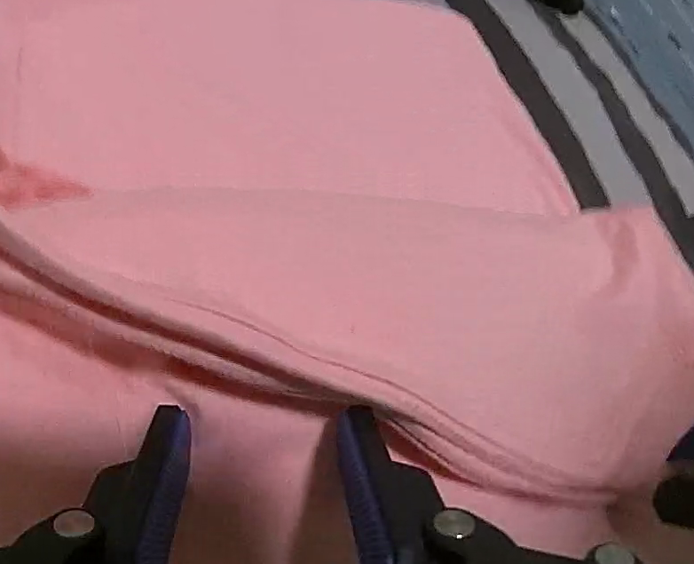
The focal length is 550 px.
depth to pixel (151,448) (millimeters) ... 95
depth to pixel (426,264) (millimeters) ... 157
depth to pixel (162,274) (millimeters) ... 124
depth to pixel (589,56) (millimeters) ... 386
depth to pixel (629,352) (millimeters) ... 165
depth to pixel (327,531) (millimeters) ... 124
